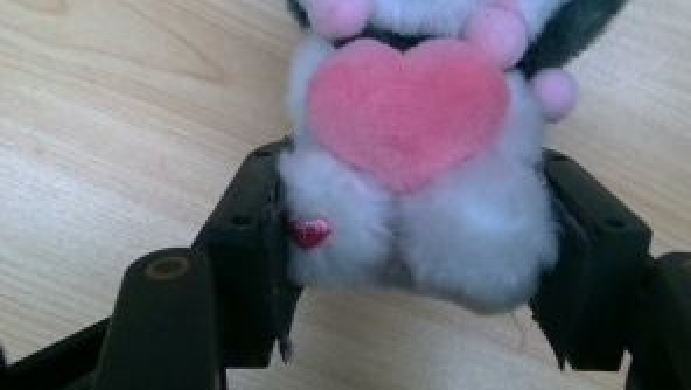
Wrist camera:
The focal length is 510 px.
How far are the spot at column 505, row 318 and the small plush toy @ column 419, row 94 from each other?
104 mm
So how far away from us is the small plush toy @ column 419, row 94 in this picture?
68 mm
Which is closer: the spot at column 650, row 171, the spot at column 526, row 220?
the spot at column 526, row 220
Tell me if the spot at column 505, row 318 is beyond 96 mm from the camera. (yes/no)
yes
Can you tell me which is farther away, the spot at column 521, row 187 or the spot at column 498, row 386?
the spot at column 498, row 386
